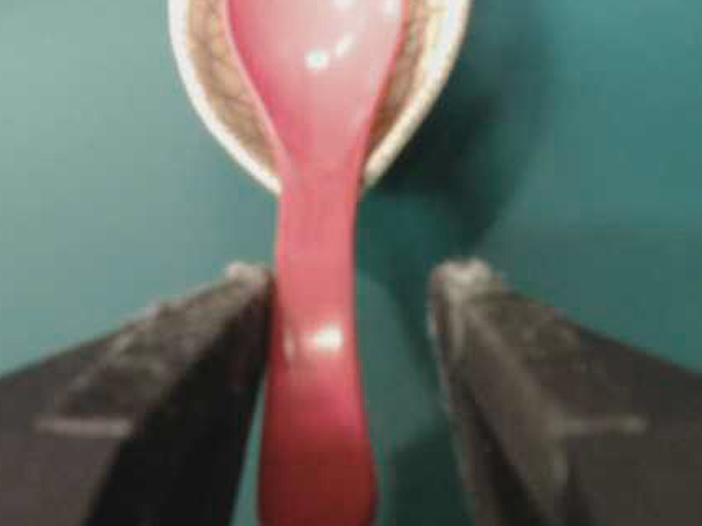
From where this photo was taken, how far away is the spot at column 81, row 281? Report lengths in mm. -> 213
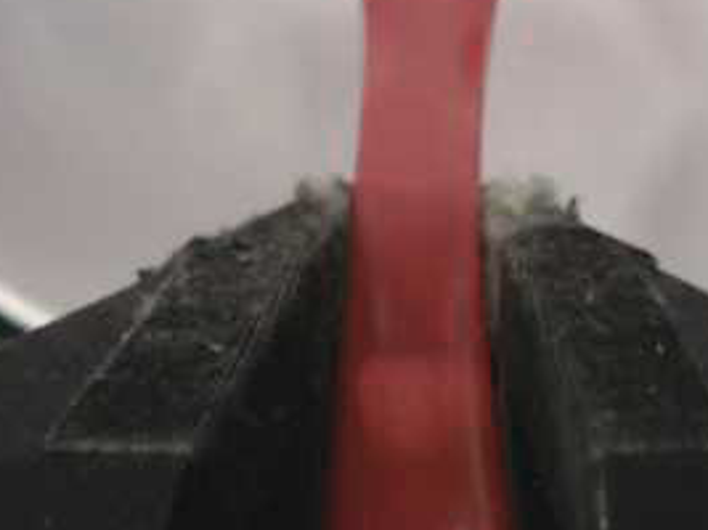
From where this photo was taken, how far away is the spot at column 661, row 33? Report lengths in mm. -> 227
